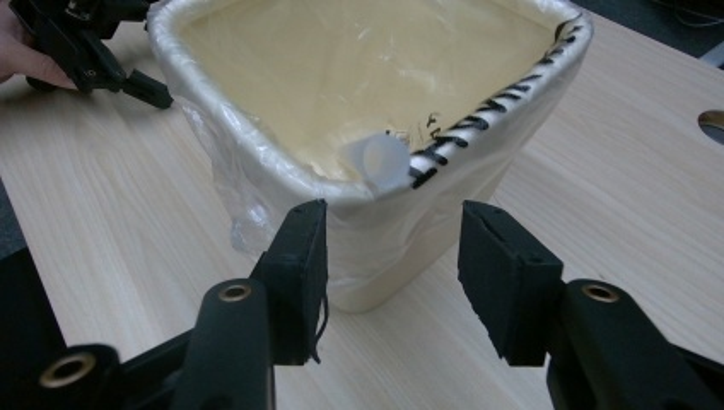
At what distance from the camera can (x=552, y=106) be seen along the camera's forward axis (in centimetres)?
16.2

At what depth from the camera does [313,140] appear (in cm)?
31.5

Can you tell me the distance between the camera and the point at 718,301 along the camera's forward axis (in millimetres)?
247

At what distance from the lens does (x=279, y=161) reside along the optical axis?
0.127m

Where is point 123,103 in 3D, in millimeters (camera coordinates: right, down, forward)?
(-232, -99, 360)

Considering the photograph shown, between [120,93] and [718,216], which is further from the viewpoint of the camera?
[120,93]

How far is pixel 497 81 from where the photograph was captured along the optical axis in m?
0.220

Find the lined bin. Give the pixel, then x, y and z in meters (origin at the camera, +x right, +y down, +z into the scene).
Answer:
(255, 146), at (-0.037, -0.021, 0.131)

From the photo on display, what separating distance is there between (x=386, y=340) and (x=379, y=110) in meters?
0.181

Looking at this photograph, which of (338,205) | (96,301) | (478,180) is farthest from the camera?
(96,301)

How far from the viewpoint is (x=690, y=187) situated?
29.7cm

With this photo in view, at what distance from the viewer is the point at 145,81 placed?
33.1cm

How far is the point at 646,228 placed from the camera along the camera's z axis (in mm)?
277

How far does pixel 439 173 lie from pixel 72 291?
0.272 metres

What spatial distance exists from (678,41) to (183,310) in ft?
6.427

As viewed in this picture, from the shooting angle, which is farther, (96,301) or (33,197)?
(33,197)

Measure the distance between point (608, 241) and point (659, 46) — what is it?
0.898ft

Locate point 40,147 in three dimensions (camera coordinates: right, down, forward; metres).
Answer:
(-0.288, -0.051, 0.330)
